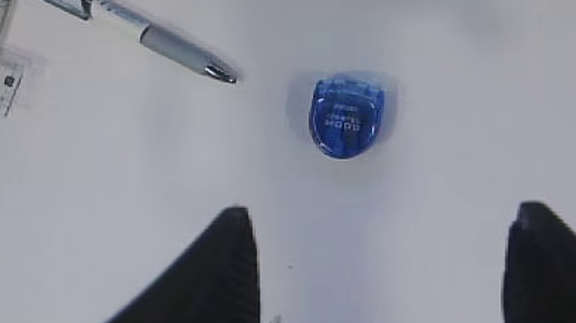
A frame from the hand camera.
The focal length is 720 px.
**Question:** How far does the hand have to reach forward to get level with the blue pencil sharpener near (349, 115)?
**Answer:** 229 mm

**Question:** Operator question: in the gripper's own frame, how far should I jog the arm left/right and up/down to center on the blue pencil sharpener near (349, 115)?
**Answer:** 10 mm to the left / 100 mm down

